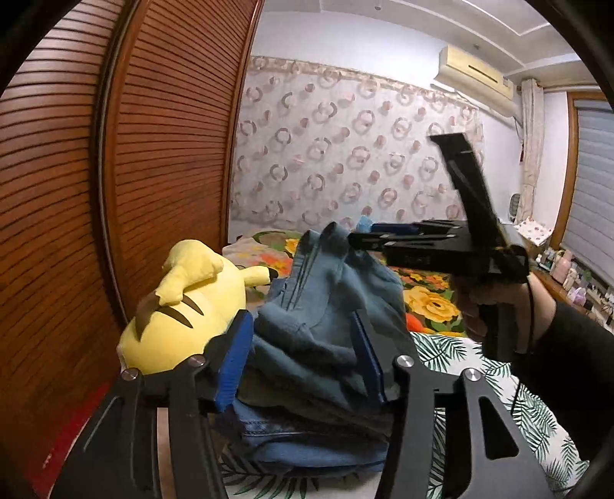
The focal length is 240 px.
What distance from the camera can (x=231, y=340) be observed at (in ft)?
0.306

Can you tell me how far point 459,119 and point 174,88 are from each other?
6.971 ft

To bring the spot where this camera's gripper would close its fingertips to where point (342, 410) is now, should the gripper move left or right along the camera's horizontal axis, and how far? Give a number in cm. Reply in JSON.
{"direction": "right", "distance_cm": 2.7}

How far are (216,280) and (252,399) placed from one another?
0.417 meters

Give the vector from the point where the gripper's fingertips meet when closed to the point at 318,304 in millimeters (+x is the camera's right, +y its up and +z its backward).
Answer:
(17, -9, -89)

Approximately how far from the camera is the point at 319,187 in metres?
1.926

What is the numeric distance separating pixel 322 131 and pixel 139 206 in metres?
1.614

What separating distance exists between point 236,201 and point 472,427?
2209 millimetres

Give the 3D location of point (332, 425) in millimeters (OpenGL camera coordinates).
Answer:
(22, -117, -136)

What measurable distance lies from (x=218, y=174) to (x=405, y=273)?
3.496 feet

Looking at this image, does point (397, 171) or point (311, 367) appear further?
point (397, 171)

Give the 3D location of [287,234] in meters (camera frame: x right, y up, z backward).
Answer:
(-0.077, 0.136, -1.337)

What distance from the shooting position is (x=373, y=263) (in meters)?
0.259

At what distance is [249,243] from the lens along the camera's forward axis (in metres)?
1.150

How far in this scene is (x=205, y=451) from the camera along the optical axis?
0.042 m

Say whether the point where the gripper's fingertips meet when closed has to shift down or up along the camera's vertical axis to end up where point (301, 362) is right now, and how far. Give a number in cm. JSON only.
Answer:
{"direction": "down", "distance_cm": 3.2}

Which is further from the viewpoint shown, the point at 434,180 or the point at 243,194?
the point at 243,194

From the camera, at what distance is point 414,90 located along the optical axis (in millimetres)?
1450

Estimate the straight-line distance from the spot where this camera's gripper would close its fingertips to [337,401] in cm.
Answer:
6.0

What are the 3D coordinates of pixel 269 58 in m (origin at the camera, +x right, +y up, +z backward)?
(-0.265, 1.709, -1.487)

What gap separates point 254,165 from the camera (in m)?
1.917

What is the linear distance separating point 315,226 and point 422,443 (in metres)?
2.052

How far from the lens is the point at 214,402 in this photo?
0.208ft

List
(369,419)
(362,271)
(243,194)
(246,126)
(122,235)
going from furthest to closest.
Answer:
(243,194), (246,126), (122,235), (362,271), (369,419)

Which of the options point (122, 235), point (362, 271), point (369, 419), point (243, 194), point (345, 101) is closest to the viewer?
point (369, 419)

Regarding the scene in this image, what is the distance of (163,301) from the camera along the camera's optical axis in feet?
1.277
